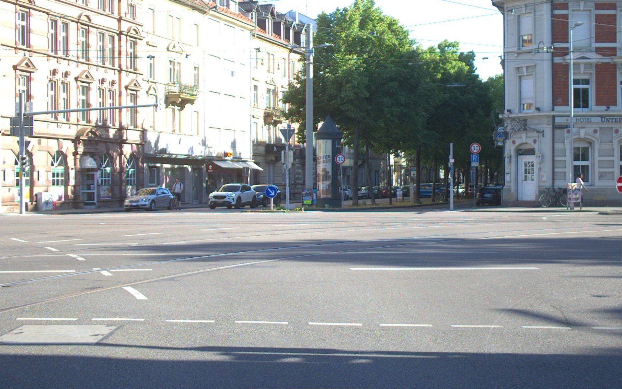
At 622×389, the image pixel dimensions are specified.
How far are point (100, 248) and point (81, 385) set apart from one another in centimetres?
1386

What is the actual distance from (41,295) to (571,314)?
6071 millimetres

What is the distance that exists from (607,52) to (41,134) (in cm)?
3114

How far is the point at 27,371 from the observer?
8058mm

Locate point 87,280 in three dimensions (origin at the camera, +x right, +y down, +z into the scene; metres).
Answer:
(-2.98, 1.20, 14.92)

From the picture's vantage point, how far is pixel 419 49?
7015 cm

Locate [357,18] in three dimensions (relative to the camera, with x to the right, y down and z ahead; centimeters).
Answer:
(299, -1047, 6808)

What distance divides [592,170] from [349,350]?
50814mm

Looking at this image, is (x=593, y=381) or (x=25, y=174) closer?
(x=593, y=381)

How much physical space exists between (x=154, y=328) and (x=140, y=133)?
6507cm

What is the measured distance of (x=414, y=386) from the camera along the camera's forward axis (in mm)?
7990

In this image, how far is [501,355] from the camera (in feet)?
30.6

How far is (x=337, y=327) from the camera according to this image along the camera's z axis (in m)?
10.7

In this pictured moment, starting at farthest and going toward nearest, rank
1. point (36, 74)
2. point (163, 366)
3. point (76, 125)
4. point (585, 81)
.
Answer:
point (76, 125) > point (36, 74) > point (585, 81) > point (163, 366)

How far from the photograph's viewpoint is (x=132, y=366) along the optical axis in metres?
8.47

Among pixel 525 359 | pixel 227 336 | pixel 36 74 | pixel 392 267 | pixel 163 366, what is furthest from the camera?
pixel 36 74

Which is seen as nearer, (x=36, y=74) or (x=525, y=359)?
(x=525, y=359)

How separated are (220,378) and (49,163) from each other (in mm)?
56975

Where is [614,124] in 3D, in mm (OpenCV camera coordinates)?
(15804, -3404, 57439)

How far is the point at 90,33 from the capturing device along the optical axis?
68.4m

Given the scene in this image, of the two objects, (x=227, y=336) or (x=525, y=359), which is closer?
(x=525, y=359)

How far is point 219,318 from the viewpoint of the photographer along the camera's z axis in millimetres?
11143

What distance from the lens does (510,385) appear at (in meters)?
8.09
